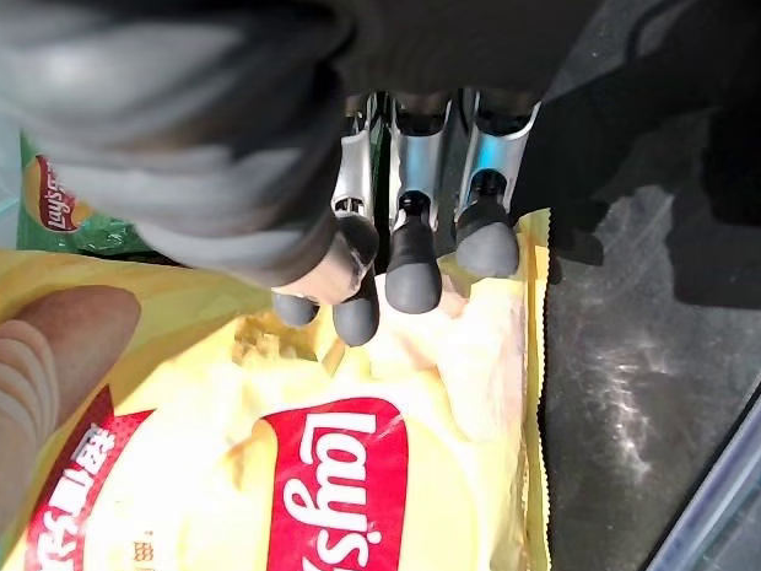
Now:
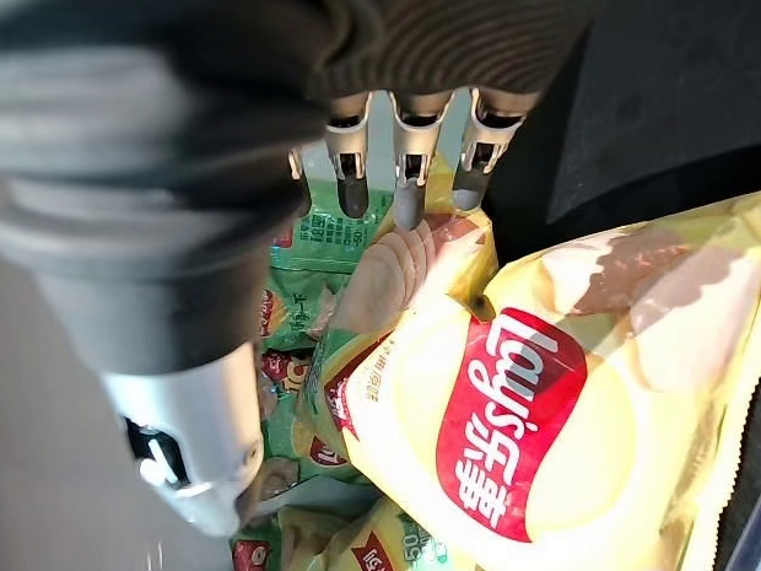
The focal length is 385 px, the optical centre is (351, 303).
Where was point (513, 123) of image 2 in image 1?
on the gripper
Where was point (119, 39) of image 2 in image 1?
on the gripper
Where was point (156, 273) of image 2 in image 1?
moved
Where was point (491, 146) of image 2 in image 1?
moved
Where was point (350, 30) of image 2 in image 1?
on the gripper
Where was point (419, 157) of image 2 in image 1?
moved
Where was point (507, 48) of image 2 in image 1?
on the gripper
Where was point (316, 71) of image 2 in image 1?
on the gripper
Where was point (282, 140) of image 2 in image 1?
on the gripper
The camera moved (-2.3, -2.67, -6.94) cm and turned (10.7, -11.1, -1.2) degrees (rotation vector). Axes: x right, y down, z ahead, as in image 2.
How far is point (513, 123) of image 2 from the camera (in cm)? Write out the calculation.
Match in image 1: it moves with the camera, so can't triangulate
Estimated depth: about 12.6 cm
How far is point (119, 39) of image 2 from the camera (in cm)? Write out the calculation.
Match in image 1: it moves with the camera, so can't triangulate
Estimated depth: about 3.9 cm
